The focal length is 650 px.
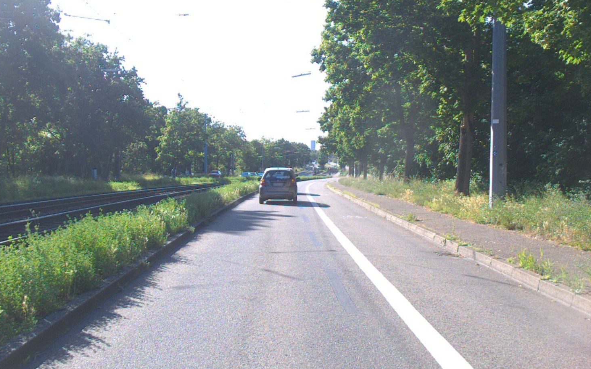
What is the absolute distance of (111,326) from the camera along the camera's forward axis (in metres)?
6.24

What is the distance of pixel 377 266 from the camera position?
33.8 feet

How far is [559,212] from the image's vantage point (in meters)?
14.2

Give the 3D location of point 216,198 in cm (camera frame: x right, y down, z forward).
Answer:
(-264, 43, 2175)

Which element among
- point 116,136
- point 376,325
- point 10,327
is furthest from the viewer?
point 116,136

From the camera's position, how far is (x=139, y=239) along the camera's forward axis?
10330 mm

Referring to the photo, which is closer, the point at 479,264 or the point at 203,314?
the point at 203,314

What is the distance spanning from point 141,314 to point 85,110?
165ft

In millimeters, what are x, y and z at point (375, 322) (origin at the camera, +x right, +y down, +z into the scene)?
(793, 1300, 6460)

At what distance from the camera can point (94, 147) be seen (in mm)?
55392

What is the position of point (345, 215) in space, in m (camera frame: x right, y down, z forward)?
(1.62, 0.96, 21.30)

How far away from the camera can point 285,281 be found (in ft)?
28.6

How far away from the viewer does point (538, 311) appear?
288 inches

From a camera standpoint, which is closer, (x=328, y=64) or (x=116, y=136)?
(x=328, y=64)

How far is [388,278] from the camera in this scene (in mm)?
9086

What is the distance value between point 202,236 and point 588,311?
8788mm

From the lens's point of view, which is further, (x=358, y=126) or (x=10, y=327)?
(x=358, y=126)

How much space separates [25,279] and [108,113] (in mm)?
51025

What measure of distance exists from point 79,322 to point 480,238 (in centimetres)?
924

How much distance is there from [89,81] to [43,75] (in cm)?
1807

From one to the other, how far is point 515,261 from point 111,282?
616 cm

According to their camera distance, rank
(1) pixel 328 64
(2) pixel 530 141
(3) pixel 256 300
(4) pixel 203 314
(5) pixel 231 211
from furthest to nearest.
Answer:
(1) pixel 328 64 > (2) pixel 530 141 > (5) pixel 231 211 > (3) pixel 256 300 > (4) pixel 203 314

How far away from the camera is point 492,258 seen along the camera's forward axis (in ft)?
35.8
